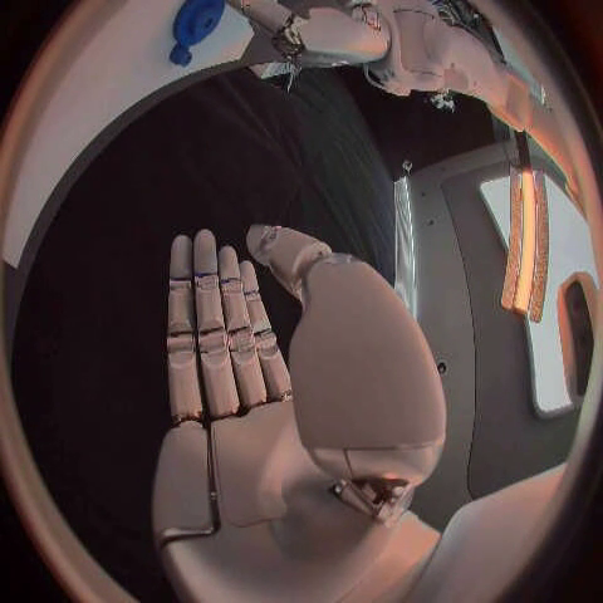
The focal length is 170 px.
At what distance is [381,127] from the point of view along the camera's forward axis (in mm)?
1845

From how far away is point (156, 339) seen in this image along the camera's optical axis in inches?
13.01

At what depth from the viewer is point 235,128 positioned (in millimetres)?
539

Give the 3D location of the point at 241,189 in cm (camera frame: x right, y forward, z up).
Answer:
(-21.3, 56.8, 33.9)

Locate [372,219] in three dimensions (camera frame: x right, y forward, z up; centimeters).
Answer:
(70.4, 143.2, 61.3)

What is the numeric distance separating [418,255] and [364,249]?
100.0 cm

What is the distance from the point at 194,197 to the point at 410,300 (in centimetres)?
194.3

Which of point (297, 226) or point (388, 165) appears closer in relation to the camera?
point (297, 226)

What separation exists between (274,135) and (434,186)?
95.24 inches

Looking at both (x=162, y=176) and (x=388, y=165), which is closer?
(x=162, y=176)

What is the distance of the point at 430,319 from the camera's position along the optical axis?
1.37 meters

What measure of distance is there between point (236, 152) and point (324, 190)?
0.57 meters

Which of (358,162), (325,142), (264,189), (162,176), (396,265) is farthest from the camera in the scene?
(396,265)

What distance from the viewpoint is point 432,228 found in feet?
5.34

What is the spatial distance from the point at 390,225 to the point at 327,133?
48.86 inches

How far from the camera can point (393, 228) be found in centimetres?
193.6

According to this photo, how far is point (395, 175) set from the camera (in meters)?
2.19

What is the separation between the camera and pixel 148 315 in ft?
1.13

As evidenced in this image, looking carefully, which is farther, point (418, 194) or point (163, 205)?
point (418, 194)

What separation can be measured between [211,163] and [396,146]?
110.14 inches

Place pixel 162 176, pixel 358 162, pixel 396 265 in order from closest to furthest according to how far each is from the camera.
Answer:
pixel 162 176 → pixel 358 162 → pixel 396 265

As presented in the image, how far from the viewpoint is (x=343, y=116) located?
126.6 cm

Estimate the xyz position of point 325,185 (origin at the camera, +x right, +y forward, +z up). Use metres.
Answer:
(0.176, 0.955, 0.577)
